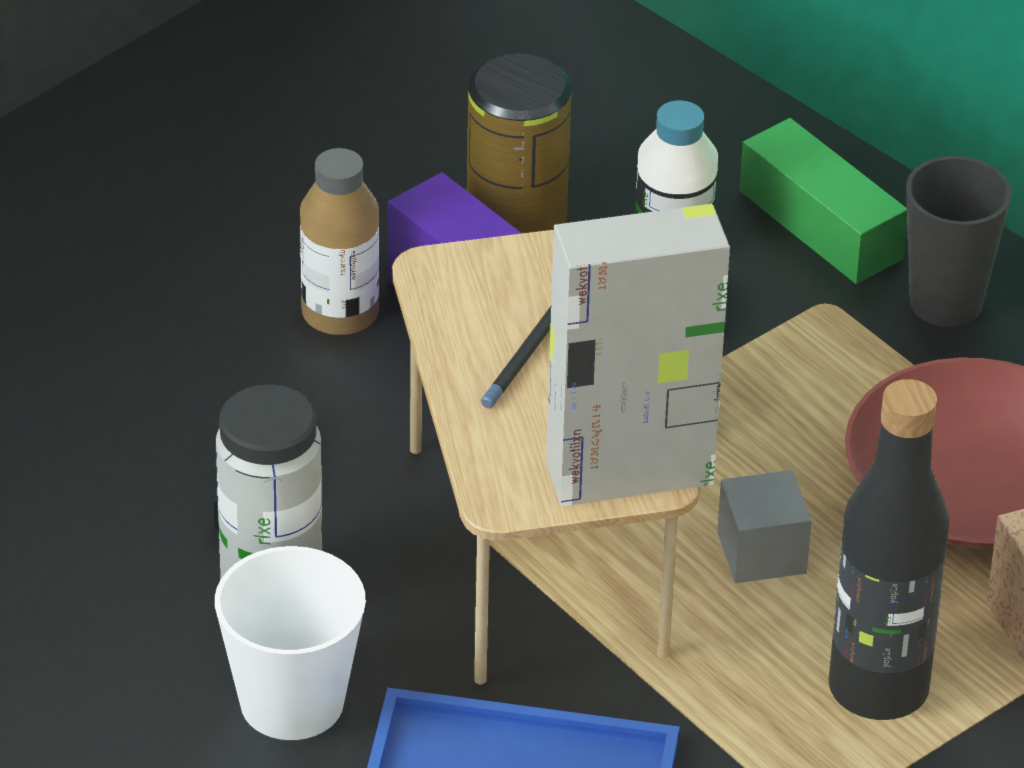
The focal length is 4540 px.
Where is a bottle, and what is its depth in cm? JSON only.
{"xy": [339, 246], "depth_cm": 285.2}
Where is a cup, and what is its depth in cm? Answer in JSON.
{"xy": [953, 236], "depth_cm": 285.6}
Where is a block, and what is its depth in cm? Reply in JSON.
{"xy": [764, 526], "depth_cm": 271.6}
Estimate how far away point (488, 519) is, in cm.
257.2
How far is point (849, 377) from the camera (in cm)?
288.1
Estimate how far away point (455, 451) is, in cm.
261.2
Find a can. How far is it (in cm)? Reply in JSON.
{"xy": [520, 140], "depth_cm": 289.1}
